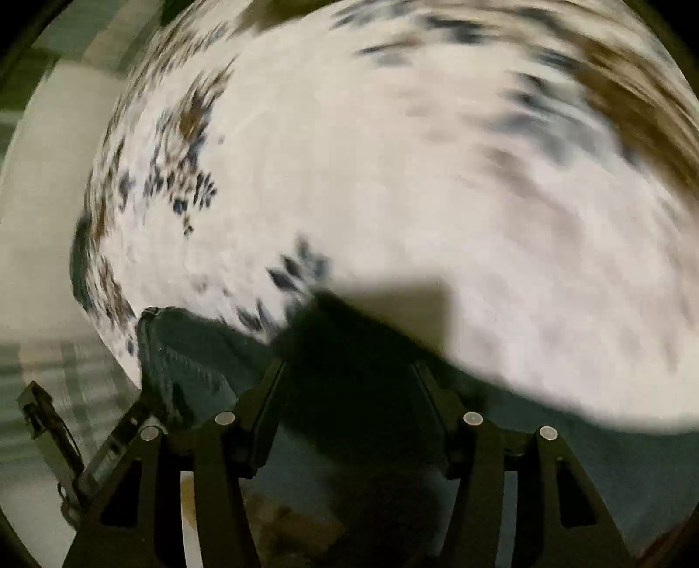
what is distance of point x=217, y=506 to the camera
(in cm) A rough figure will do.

Approximately 4 cm

